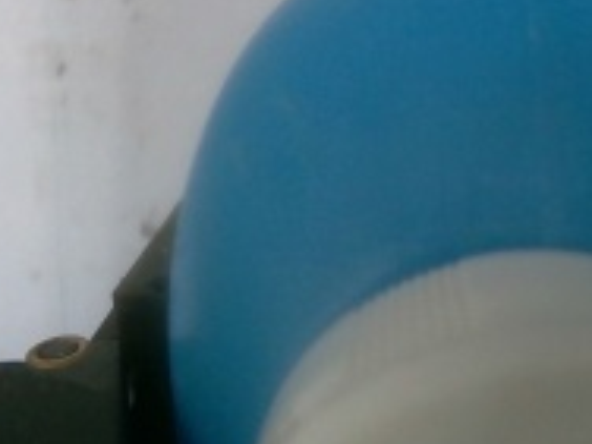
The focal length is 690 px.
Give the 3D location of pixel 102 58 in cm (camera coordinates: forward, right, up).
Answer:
(28.8, -7.9, 6.7)

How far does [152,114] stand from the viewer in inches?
11.51

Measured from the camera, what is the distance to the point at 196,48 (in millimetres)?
282

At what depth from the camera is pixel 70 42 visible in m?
0.29

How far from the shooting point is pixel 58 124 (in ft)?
0.98

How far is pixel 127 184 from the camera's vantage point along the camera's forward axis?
30.3 cm

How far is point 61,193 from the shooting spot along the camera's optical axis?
1.011ft

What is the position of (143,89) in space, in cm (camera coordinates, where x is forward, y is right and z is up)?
(29.0, -6.2, 5.5)

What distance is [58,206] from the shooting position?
0.31 metres

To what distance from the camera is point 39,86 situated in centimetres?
29.5

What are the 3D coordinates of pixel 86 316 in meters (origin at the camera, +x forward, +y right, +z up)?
(0.324, -0.094, -0.043)

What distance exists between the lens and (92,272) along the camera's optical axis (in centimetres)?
31.7
